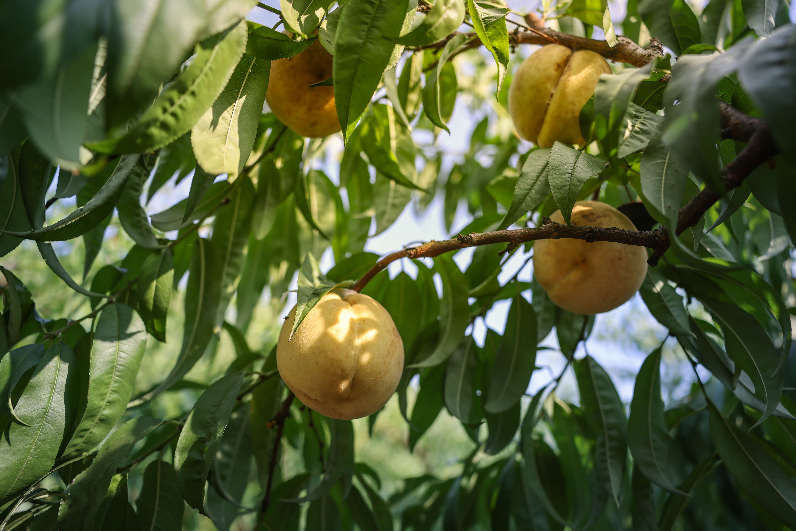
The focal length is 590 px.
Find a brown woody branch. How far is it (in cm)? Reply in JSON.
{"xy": [650, 240], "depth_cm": 30.0}
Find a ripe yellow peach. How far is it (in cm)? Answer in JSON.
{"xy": [341, 356], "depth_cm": 31.6}
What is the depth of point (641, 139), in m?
0.285
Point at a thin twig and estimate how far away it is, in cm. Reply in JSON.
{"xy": [274, 454], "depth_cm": 40.4}
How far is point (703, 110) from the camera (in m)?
0.215
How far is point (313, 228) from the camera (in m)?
0.530
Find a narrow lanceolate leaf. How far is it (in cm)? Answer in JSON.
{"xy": [195, 313], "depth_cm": 43.0}
